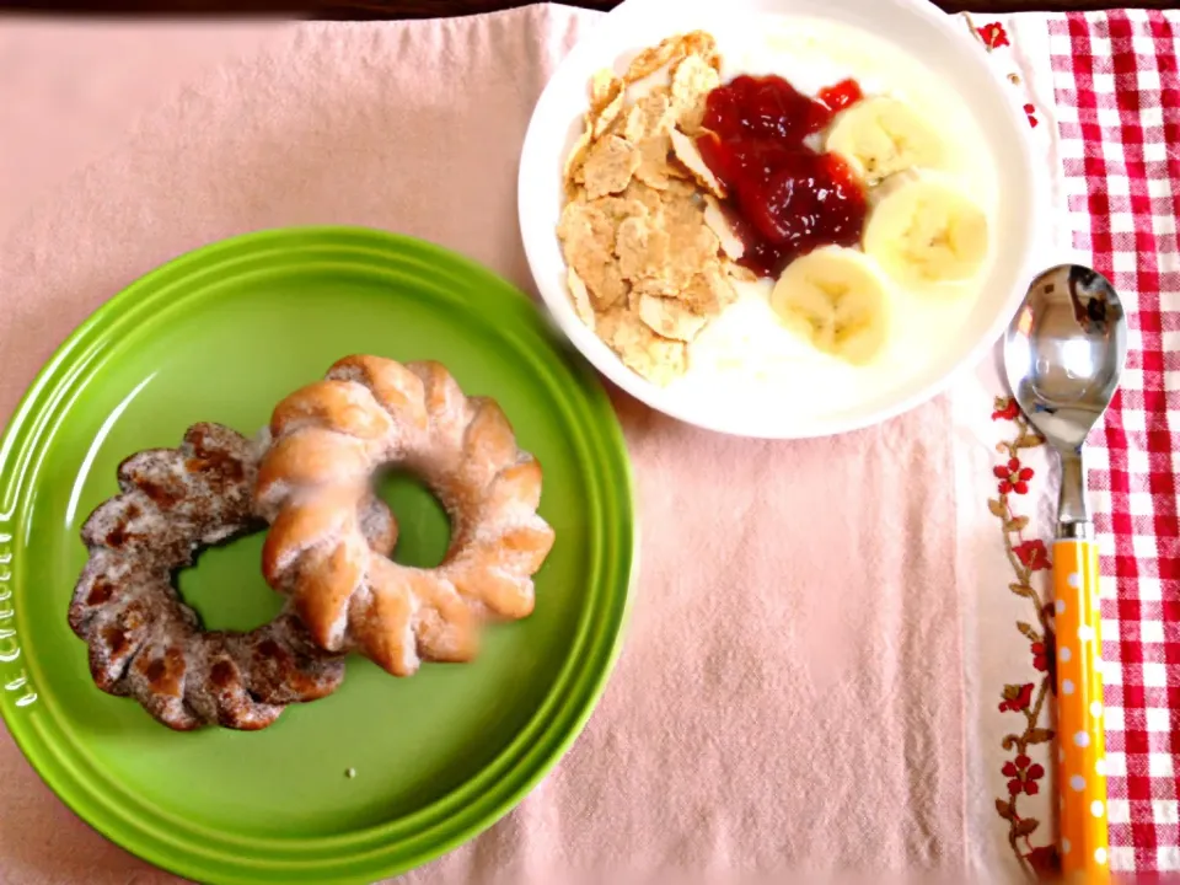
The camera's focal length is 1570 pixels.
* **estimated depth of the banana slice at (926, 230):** 45 cm
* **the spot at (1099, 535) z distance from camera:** 45 cm
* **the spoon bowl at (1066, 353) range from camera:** 45 cm
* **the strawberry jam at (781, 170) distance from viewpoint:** 45 cm
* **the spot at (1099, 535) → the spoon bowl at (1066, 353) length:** 5 cm
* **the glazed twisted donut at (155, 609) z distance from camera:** 42 cm
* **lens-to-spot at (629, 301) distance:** 44 cm
